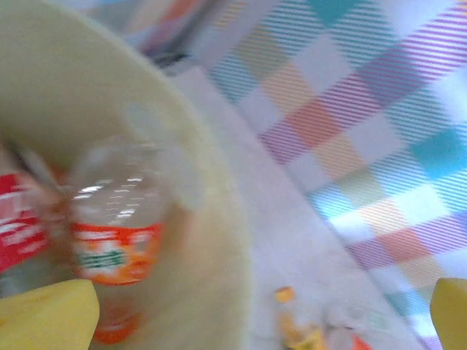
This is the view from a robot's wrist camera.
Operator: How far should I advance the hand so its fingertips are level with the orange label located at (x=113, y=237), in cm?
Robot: Around 9.8 centimetres
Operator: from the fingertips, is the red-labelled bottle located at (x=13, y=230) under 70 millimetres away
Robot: No
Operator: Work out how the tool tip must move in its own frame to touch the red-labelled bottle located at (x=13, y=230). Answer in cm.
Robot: Left: 12.8 centimetres; down: 3.0 centimetres; forward: 7.1 centimetres
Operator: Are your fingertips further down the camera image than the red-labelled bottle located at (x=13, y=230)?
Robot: Yes
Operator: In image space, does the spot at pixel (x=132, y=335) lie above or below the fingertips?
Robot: Below
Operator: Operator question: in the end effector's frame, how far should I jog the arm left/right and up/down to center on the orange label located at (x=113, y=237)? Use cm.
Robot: Left: 9.2 centimetres; down: 5.5 centimetres
